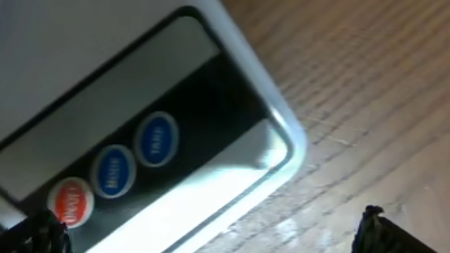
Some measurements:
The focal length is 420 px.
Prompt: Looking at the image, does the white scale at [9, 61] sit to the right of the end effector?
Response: No.

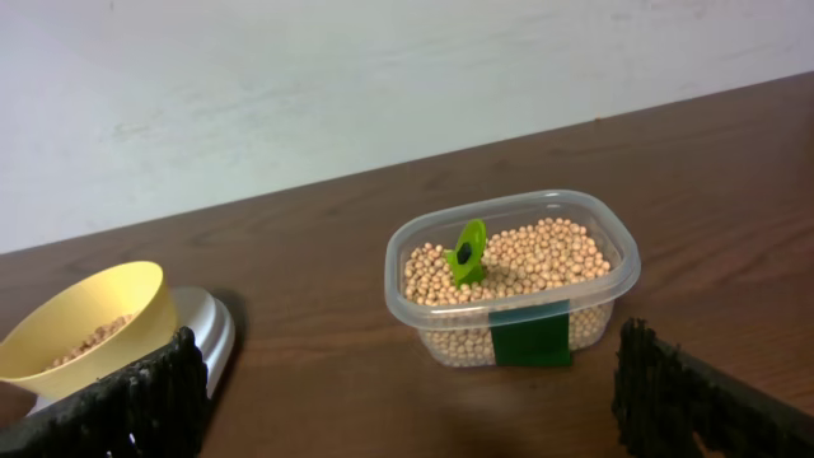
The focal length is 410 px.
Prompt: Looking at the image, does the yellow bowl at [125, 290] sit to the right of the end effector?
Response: No.

